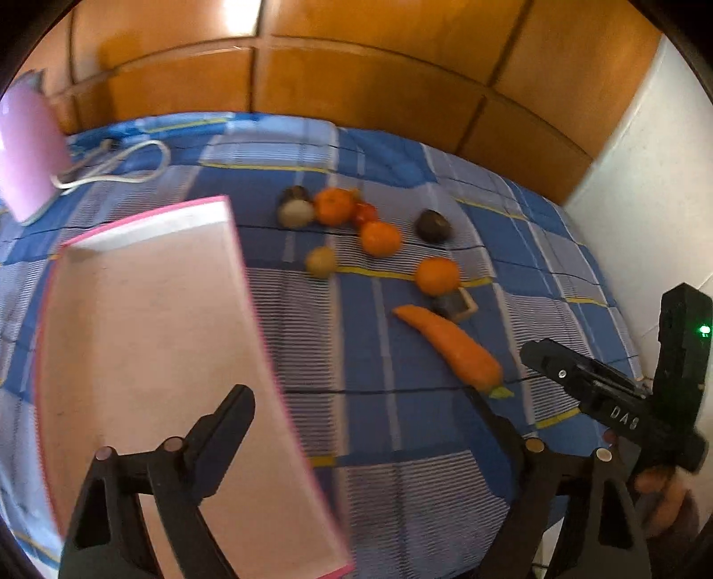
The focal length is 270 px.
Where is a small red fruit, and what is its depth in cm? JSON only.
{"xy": [365, 212], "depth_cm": 25.3}
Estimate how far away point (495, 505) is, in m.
0.149
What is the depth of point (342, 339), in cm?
20.0
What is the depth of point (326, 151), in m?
0.312
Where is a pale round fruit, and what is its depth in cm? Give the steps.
Position in the image: (320, 262)
Edge pixels: (305, 262), (337, 262)
Size in the image = 337 - 305 = 32 px
Physical size ~ 2.6 cm
Distance from the camera = focal length * physical size / size in the image = 270 * 2.6 / 32 = 21.9 cm
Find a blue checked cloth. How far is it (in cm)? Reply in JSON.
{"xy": [370, 394], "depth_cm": 18.1}
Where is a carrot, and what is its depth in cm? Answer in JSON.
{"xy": [471, 362], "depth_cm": 18.9}
